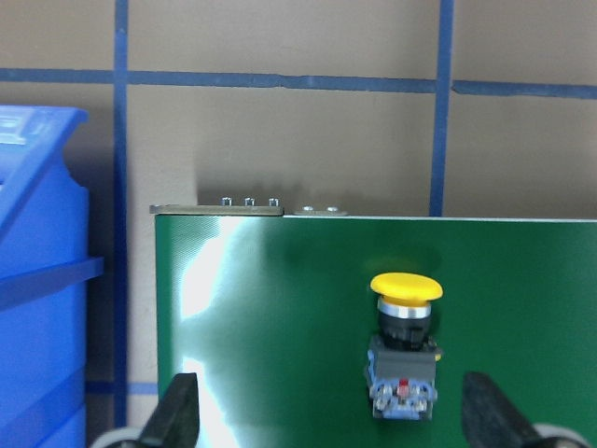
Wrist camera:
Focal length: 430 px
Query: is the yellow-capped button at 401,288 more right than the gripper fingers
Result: Yes
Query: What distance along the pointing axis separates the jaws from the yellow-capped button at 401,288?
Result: 9.6 cm
